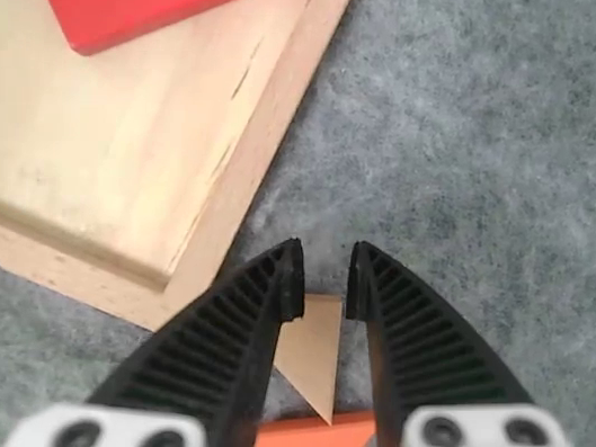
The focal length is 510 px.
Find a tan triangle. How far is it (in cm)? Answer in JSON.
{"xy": [308, 345], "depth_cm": 14.1}
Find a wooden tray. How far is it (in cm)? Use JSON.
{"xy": [121, 160], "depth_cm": 13.8}
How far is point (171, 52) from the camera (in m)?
0.139
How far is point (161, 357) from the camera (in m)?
0.087
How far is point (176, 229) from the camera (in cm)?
14.0
